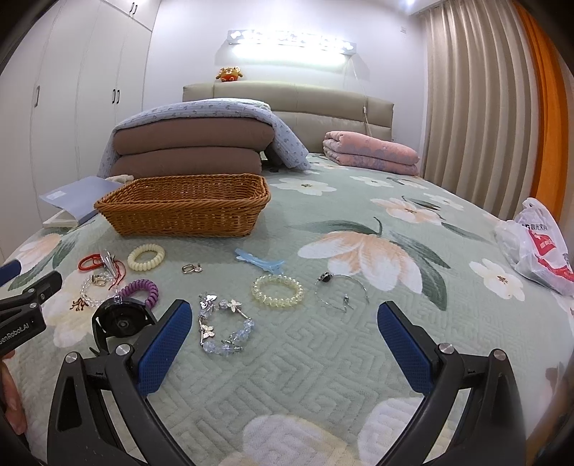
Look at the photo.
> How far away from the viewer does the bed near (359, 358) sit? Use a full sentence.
The distance between the lens and the bed near (359, 358) is 152 mm.
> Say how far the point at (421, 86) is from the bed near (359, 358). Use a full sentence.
The estimated distance from the bed near (359, 358) to the point at (421, 86) is 2661 mm.
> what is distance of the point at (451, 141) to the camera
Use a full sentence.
The z-distance from the camera to the point at (451, 141) is 1374 mm.
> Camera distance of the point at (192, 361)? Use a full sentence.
The distance from the camera to the point at (192, 361) is 139 mm.
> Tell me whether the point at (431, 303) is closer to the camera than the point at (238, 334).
nope
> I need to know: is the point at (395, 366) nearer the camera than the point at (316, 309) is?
yep
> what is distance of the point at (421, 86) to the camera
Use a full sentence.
Looking through the camera, the point at (421, 86) is about 1607 mm away.
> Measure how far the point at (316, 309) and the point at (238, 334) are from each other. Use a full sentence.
The point at (316, 309) and the point at (238, 334) are 78 mm apart.
